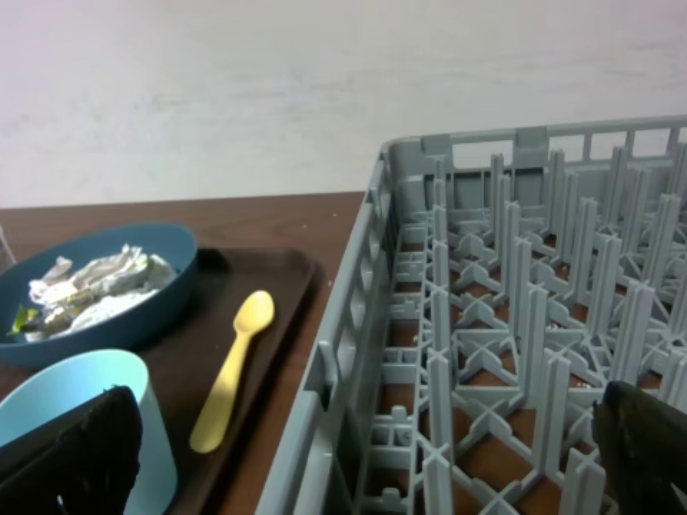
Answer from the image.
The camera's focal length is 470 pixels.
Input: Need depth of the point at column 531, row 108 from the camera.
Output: Its depth is about 53.2 cm.
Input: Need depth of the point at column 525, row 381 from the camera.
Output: Its depth is about 28.0 cm.
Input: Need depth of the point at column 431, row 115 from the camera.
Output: Its depth is about 56.0 cm.
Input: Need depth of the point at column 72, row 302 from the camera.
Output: Its depth is about 41.3 cm.
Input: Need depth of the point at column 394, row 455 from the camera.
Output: Its depth is about 26.5 cm.
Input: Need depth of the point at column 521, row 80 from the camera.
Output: Its depth is about 51.9 cm.
